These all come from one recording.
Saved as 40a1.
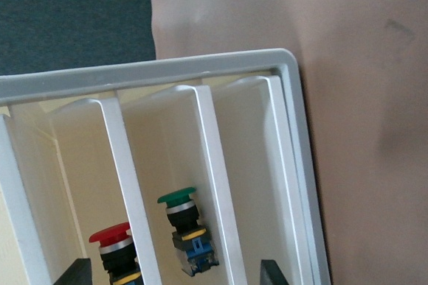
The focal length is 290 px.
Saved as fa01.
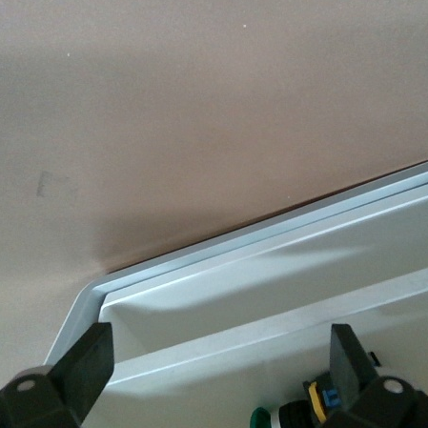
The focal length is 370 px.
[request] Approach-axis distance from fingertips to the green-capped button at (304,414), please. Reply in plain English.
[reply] Roughly 22 millimetres ahead of the tips.
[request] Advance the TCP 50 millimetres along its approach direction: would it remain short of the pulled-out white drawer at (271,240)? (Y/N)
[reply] Y
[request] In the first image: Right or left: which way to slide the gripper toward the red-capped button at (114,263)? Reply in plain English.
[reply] Left for the red-capped button at (114,263).
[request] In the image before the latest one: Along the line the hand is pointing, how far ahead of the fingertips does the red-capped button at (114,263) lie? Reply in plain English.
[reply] 66 millimetres forward.
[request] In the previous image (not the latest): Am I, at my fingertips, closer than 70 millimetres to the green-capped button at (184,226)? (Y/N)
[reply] N
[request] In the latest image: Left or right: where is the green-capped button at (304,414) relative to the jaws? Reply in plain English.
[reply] right
